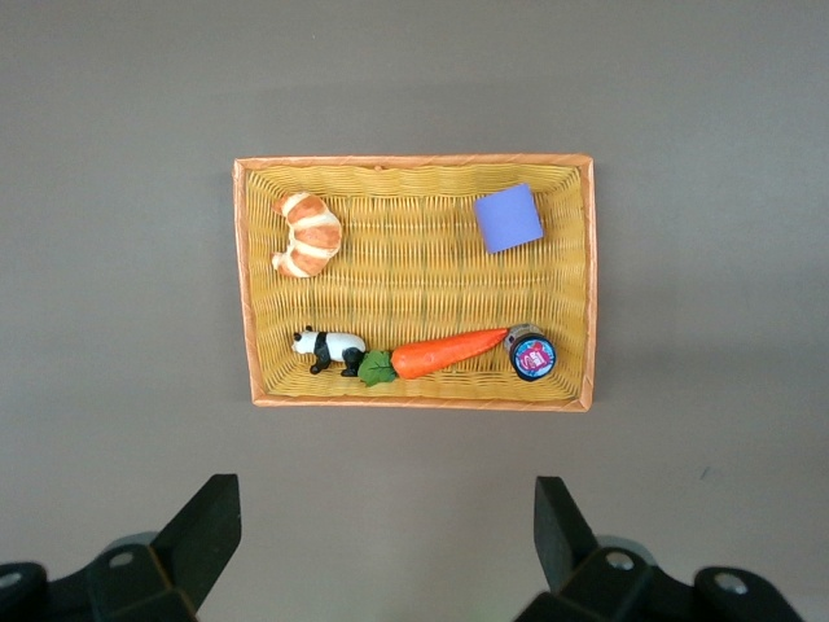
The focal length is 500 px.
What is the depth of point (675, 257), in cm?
60.1
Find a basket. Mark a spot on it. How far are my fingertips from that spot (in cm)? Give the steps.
Where the fingertips would meet: at (387, 506), depth ≈ 16.4 cm
Basket: at (412, 275), depth ≈ 61.6 cm
Forward = object depth − fingertip depth = 61.6 − 16.4 = 45.2 cm
Right of the fingertips ≈ 0.3 cm
Down from the fingertips ≈ -11.3 cm
Total distance = √(forward² + right² + down²) = √(45.2² + 0.3² + (-11.3)²) = 46.6 cm
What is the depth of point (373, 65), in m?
0.59
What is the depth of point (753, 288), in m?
0.60
